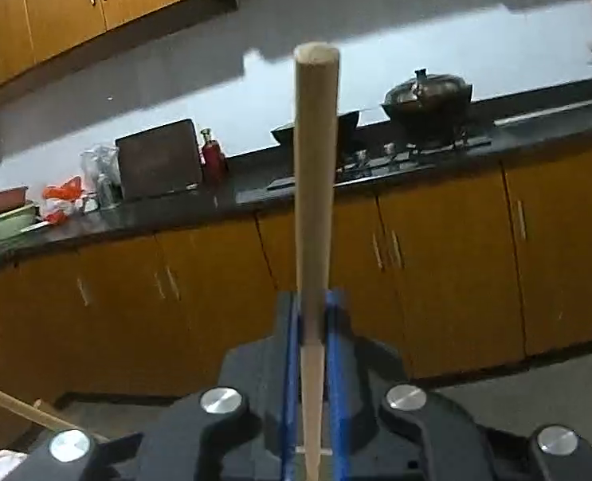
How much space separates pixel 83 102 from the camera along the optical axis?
2.20 meters

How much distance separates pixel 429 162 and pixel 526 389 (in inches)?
31.33

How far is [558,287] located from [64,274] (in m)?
1.78

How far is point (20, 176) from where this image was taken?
2.42 m

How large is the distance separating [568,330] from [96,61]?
2.24m

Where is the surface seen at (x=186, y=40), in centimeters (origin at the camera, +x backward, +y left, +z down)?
(-198.0, 48.5, -86.6)

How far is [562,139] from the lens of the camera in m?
1.23

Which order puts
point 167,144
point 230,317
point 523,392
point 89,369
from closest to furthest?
point 523,392, point 230,317, point 89,369, point 167,144

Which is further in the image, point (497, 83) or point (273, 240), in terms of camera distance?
point (497, 83)

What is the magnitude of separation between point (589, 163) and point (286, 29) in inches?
50.34

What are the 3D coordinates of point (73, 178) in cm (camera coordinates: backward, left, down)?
(-231.3, 113.9, -29.3)

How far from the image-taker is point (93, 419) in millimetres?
1869

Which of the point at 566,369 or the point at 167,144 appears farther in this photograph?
the point at 167,144

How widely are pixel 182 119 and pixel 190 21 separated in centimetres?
43.7

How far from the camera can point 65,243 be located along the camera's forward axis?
174.8 centimetres

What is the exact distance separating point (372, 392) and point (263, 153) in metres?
1.99

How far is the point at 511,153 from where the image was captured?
1278mm

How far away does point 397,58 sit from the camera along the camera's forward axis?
5.890 feet

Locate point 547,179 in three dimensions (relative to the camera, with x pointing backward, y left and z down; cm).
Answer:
(-127.3, -72.5, -16.2)

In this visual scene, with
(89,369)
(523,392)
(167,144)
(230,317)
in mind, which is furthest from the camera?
(167,144)

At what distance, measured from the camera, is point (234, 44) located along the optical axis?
193.4 centimetres

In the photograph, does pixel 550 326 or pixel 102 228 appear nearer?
pixel 550 326

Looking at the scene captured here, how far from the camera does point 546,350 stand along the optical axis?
4.721 ft
